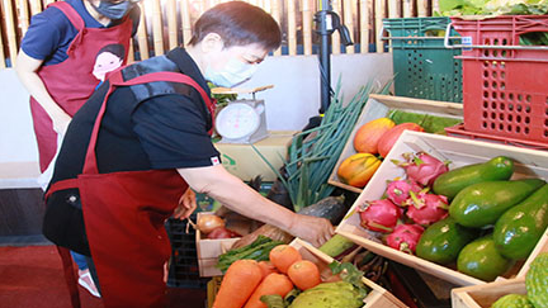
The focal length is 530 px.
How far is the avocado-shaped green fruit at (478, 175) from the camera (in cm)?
138.0
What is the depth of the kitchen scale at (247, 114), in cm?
268.0
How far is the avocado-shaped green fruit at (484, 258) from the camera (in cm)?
119.4
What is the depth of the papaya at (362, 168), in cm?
209.6
